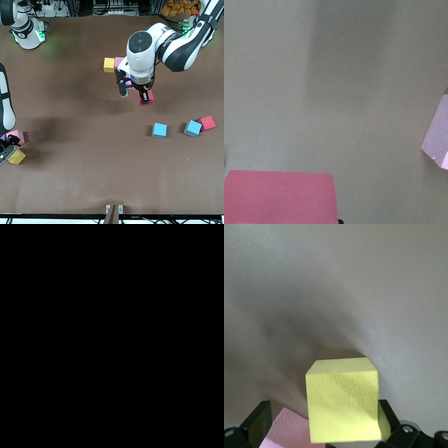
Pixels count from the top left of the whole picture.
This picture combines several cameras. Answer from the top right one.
the spot at pixel (x=370, y=84) vs the deep pink-red block at pixel (x=269, y=208) depth delta (cm)	21
the spot at pixel (x=316, y=199) distance from lens (cm)	16
distance from camera to the spot at pixel (x=231, y=11) (cm)	32
